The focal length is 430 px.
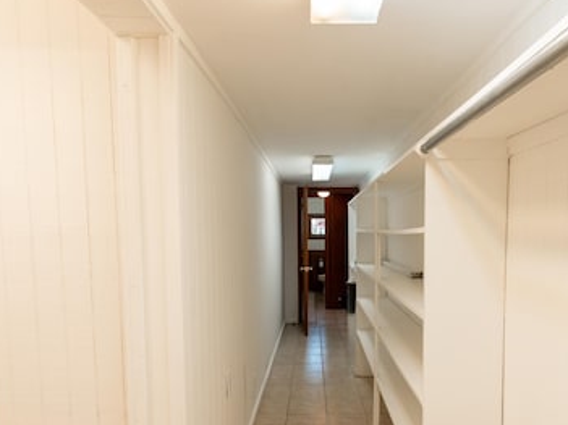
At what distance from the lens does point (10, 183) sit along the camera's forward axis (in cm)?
180

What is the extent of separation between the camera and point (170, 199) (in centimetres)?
164

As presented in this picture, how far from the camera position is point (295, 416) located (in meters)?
3.50

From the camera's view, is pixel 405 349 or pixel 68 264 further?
pixel 405 349

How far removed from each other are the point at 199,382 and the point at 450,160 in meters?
1.36

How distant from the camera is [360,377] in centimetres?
438

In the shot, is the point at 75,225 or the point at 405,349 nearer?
the point at 75,225

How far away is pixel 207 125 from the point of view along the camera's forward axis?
2.21 metres

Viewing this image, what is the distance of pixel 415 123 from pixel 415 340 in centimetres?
155

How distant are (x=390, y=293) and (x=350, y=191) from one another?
523cm

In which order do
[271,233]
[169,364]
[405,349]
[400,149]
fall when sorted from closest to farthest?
[169,364]
[405,349]
[400,149]
[271,233]

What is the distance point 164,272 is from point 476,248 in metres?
1.14

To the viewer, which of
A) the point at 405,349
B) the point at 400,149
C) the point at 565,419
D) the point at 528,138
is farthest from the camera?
the point at 400,149

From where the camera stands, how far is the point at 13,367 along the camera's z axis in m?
1.77

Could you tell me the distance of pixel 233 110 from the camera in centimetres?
291

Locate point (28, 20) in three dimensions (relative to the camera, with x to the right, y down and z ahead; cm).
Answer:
(-94, -71, 182)

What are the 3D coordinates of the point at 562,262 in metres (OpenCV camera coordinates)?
(0.80, 0.14, 1.16)

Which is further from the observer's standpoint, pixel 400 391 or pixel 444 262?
pixel 400 391

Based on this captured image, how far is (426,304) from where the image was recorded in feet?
4.95

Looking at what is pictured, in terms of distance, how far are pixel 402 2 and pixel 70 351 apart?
1795 millimetres

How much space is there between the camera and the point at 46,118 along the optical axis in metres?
1.80

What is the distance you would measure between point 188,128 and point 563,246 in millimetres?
1417

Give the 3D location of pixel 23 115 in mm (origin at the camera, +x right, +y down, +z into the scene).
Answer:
(-977, -355, 1809)
